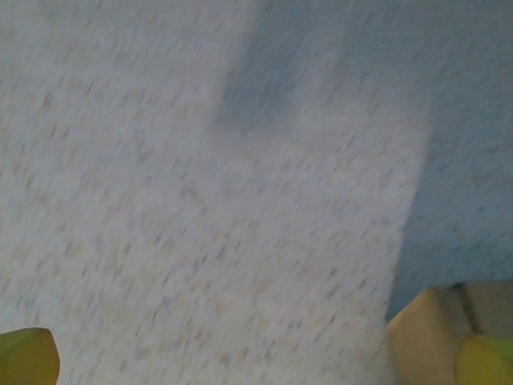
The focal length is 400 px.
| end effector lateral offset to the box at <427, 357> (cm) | 6.1 to the right |
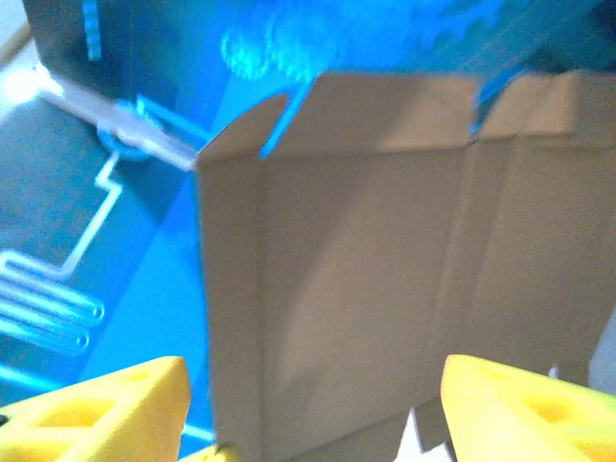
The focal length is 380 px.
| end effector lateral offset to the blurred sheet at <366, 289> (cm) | 3.7 to the right |
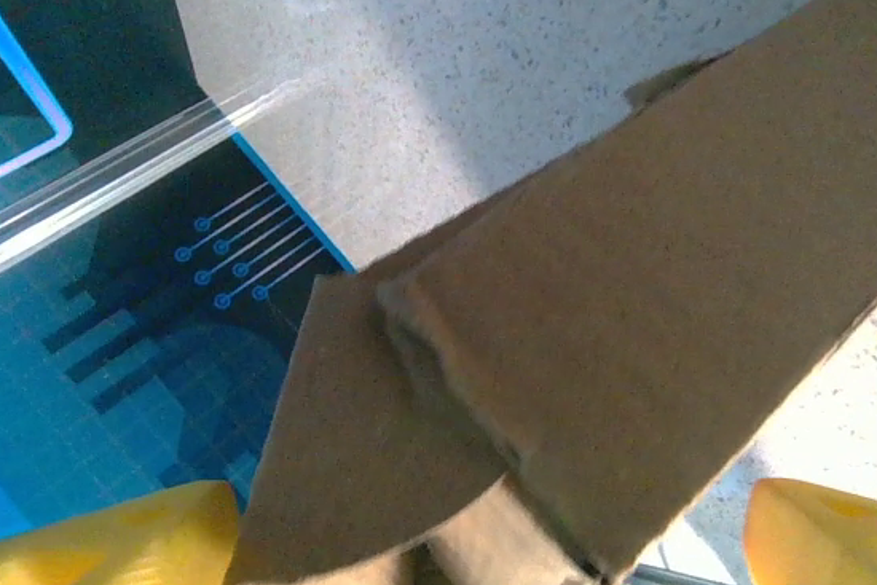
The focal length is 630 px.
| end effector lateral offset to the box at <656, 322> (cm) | 2.5 to the right |
